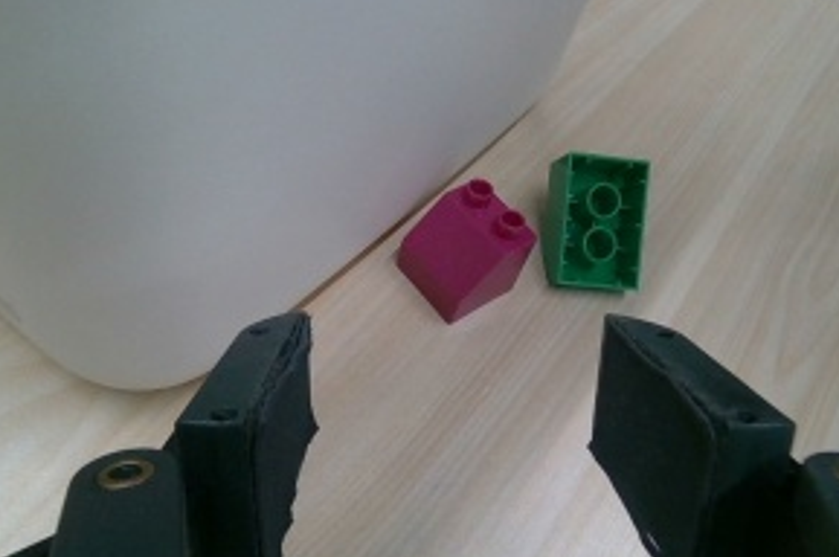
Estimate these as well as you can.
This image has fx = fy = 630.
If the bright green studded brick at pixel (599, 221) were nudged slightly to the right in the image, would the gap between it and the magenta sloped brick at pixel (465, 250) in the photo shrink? no
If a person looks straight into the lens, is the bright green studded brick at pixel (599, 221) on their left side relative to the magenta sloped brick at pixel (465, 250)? yes
